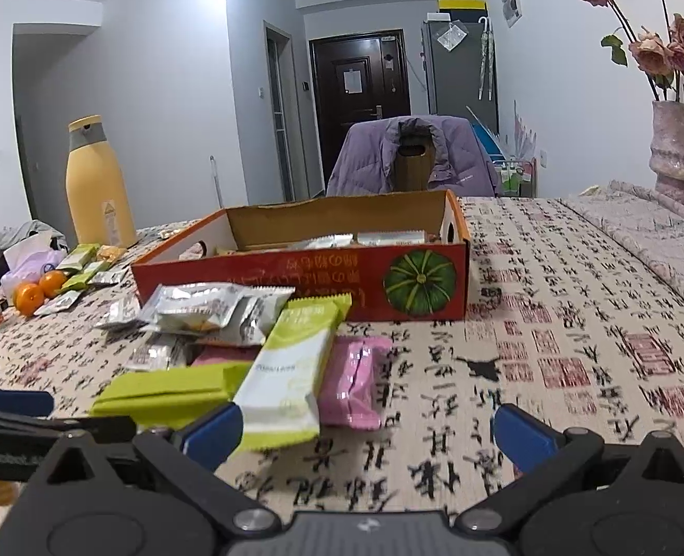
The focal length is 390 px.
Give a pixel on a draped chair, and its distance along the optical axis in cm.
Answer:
(411, 158), 128.3 cm

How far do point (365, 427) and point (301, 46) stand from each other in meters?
4.997

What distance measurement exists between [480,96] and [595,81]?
1.902m

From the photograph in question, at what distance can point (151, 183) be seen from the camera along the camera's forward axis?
300.4 cm

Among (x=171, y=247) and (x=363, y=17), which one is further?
(x=363, y=17)

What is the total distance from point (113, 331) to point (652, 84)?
94.6 centimetres

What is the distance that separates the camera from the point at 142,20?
8.008ft

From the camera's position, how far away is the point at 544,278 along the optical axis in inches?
14.72

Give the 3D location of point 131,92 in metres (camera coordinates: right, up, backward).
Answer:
(-1.819, 1.624, -2.705)

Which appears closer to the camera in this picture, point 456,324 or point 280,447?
point 280,447

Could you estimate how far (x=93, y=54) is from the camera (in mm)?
2598

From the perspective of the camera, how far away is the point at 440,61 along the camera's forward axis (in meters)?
2.700

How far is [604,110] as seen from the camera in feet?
3.272

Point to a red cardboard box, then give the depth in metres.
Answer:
(316, 278), 0.321 metres

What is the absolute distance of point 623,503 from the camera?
45 millimetres

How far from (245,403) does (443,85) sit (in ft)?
10.427

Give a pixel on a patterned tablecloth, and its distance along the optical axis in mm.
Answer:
(577, 314), 297 mm

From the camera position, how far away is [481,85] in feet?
8.876

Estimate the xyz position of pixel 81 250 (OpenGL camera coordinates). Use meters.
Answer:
(-0.510, 0.067, -0.634)

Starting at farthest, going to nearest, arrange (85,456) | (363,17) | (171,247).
1. (363,17)
2. (171,247)
3. (85,456)
